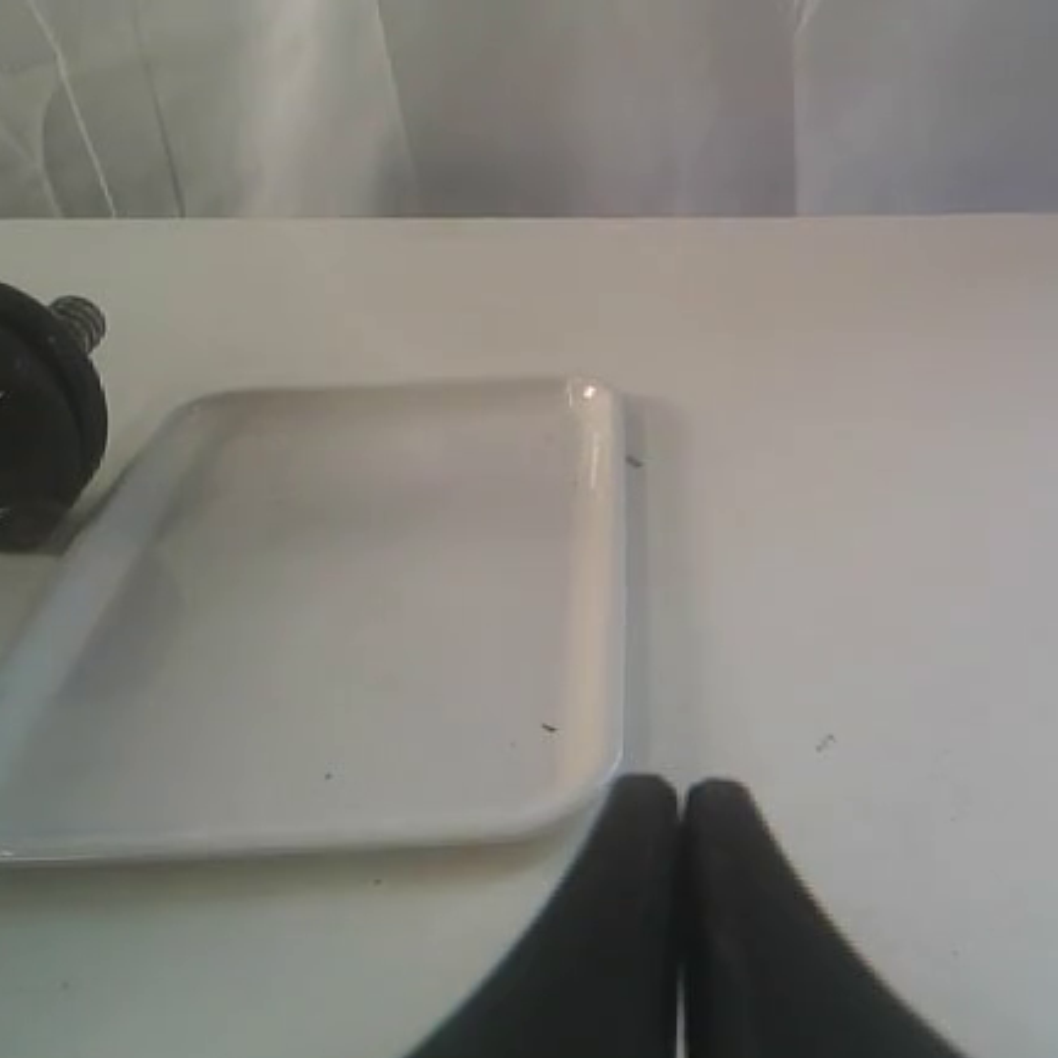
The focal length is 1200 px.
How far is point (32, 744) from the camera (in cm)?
38.2
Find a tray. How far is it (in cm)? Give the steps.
Location: (311, 636)
Endpoints: (25, 634), (627, 607)
Span in pixels = √((627 − 25)² + (634 − 607)²) = 603 px
True span ≈ 20.9 cm
Depth = focal length × true span ÷ span in pixels = 1200 × 20.9 ÷ 603 = 41.6 cm
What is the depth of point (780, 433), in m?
0.538
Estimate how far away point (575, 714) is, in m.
0.383
